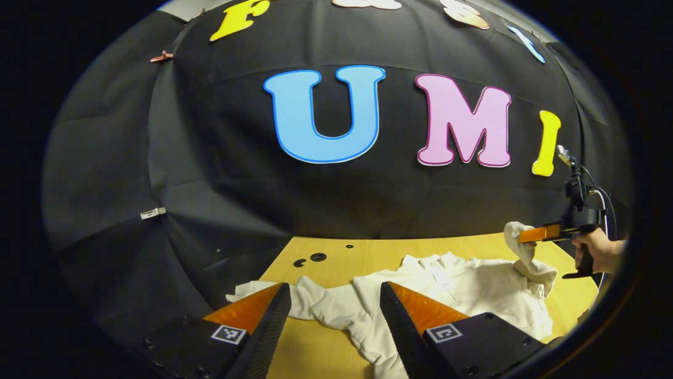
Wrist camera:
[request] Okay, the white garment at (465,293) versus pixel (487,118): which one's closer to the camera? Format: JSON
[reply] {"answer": "white garment at (465,293)"}
